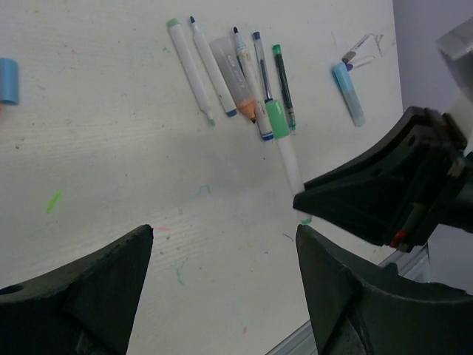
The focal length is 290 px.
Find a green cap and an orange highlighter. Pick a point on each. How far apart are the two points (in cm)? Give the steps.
Green cap: pixel (273, 106), depth ≈ 23.3 cm
Orange highlighter: pixel (222, 49), depth ≈ 31.6 cm
Offset in the image plane ≈ 9.6 cm
Depth offset = 31.6 - 23.3 = 8.3 cm
Straight-line distance = √(offset in the image plane² + depth offset²) = √(9.6² + 8.3²) = 12.7 cm
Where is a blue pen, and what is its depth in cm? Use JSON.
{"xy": [341, 73], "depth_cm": 46.4}
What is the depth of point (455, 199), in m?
0.200
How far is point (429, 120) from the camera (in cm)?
20.4
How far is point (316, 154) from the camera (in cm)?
44.2
